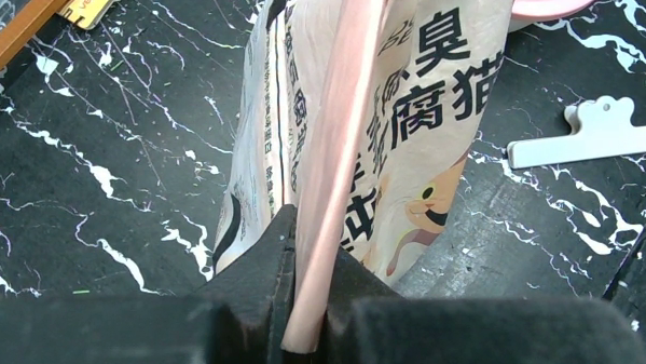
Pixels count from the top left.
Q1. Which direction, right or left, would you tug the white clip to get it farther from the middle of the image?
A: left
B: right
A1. B

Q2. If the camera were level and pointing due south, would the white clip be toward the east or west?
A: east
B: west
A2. B

